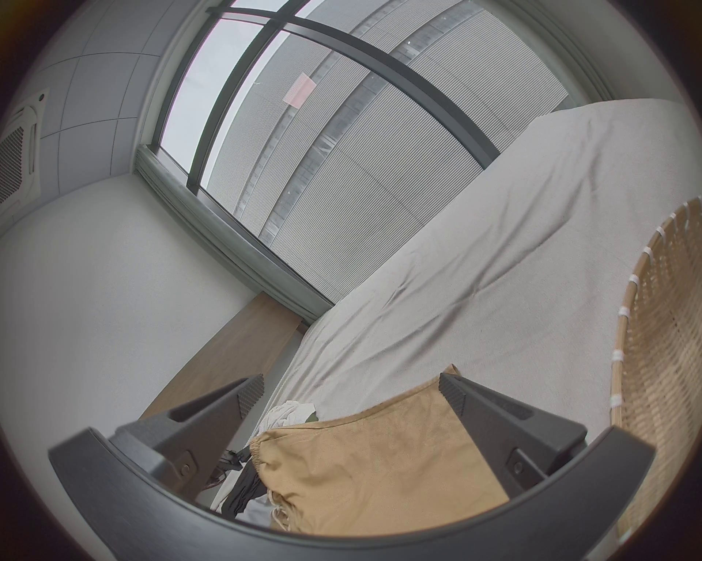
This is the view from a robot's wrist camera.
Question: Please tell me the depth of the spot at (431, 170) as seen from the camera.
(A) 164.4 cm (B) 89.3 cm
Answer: (B) 89.3 cm

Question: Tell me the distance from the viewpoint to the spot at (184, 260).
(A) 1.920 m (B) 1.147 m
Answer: (B) 1.147 m

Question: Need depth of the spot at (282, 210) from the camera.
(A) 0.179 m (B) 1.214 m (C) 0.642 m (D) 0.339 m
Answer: (B) 1.214 m

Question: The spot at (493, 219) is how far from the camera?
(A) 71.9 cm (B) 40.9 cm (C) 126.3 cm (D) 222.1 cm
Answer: (B) 40.9 cm

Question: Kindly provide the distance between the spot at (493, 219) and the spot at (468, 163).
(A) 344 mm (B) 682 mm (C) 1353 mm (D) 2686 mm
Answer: (B) 682 mm

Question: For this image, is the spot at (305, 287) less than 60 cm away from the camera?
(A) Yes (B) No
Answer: (B) No

